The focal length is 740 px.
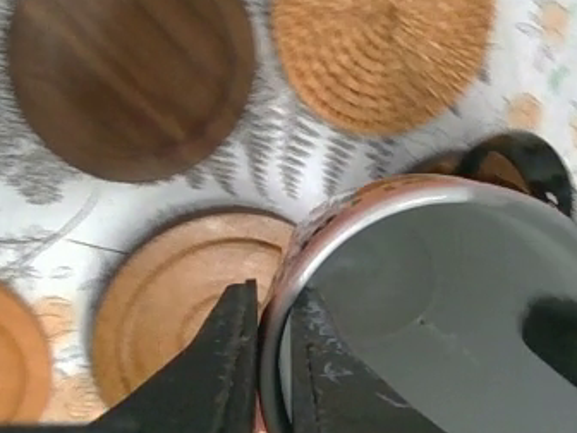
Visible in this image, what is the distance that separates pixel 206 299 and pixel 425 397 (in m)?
0.147

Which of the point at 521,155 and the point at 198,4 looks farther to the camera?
the point at 198,4

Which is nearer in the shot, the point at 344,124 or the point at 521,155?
the point at 521,155

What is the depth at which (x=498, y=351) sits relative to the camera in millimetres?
162

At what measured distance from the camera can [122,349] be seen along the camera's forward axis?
0.292 metres

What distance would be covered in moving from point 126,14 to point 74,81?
30mm

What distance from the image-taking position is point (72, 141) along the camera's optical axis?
26.6 cm

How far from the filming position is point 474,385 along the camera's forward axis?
16.4cm

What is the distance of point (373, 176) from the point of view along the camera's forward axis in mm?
317

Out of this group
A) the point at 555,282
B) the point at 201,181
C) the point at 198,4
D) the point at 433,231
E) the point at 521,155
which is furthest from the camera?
the point at 201,181

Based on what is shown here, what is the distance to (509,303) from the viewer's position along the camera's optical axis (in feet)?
0.521

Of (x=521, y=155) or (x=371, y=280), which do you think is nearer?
(x=371, y=280)

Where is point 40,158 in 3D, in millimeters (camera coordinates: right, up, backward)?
(-91, 21, -269)

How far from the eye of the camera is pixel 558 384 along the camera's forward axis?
149mm

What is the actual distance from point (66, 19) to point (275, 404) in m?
0.180

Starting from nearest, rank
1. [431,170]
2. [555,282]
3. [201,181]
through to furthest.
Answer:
[555,282] < [201,181] < [431,170]

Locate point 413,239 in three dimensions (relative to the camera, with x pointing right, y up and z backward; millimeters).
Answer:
(30, -5, -178)

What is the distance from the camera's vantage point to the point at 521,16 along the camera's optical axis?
0.316 m

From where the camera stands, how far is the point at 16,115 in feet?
0.860

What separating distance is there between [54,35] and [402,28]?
0.133 metres

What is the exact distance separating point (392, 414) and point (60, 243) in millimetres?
222

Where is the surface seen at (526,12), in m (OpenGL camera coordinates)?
(0.102, 0.088, -0.316)

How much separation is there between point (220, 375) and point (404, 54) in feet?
0.747
